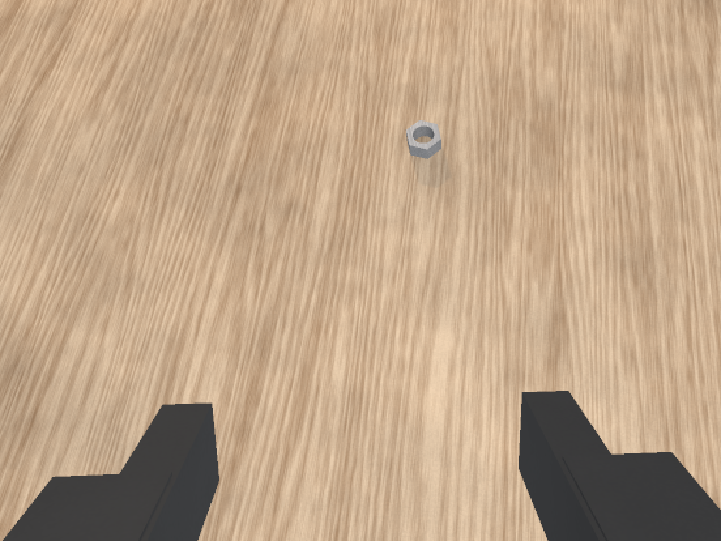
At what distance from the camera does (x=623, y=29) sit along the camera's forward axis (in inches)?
13.09

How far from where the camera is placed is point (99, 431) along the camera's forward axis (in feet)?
0.91

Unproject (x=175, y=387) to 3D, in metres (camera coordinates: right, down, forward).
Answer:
(-0.080, 0.051, 0.282)

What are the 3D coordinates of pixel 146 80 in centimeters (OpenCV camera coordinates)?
(-11.9, -10.6, 35.9)

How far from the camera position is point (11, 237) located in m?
0.33

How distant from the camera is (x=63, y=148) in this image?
346mm

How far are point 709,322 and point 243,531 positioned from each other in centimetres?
21.2

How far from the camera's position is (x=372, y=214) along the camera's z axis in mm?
305

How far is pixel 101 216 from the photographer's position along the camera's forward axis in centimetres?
32.5

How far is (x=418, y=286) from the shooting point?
28.6cm

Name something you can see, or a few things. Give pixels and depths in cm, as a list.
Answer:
- nut (419, 132): 31.7 cm

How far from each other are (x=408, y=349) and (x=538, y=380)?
0.187ft

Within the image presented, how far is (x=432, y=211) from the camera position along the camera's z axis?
0.30 metres
